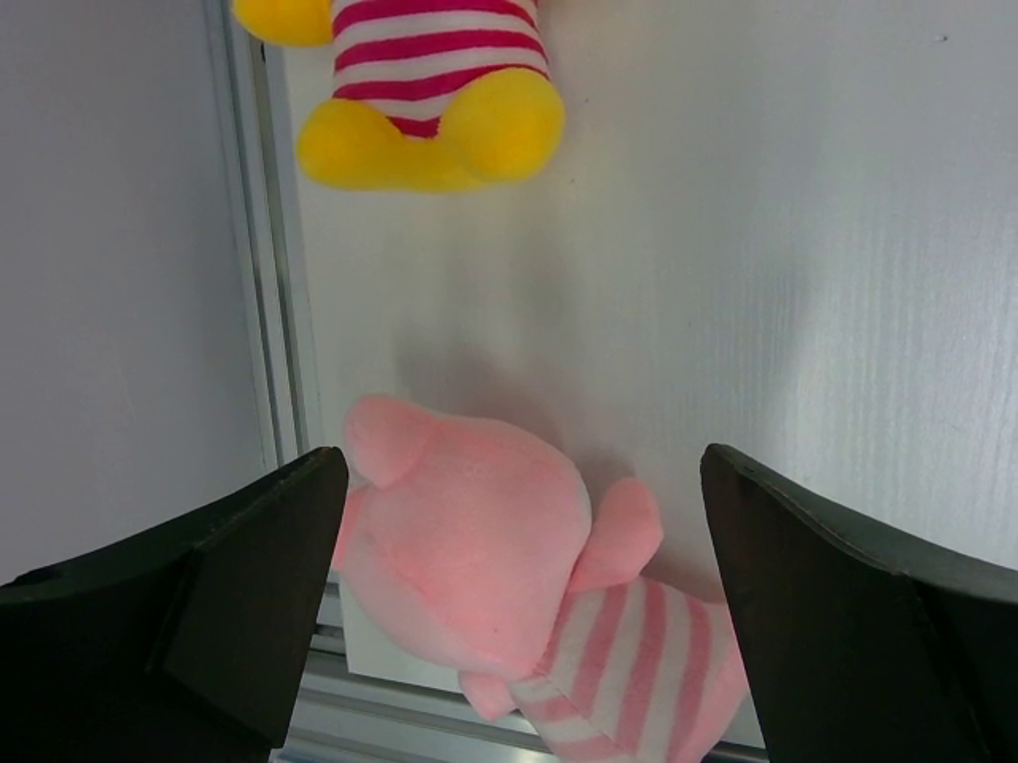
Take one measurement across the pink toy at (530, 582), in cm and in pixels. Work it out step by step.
Real size ≈ 16.7 cm
Edge pixels: (358, 490), (742, 697)
Size in pixels = √((742 - 358)² + (697 - 490)²) = 436 px
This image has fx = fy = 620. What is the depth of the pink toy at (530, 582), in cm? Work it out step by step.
Distance = focal length · real size / size in pixels = 620 · 16.7 / 436 = 23.7 cm
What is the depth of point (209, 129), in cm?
34.2
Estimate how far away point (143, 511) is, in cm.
31.1
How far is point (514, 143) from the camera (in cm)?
18.8
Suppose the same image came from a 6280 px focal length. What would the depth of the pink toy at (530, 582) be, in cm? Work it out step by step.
Distance = focal length · real size / size in pixels = 6280 · 16.7 / 436 = 240.5 cm
